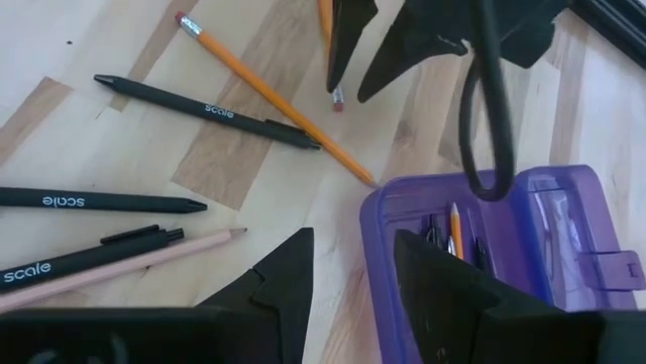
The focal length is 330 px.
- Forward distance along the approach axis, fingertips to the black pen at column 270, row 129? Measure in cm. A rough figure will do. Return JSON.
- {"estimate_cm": 13}
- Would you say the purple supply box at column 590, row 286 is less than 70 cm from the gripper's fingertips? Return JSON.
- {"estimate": true}
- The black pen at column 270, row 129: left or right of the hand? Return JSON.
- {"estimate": "left"}
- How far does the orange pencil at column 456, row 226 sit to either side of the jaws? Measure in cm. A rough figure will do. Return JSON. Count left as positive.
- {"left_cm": -10}
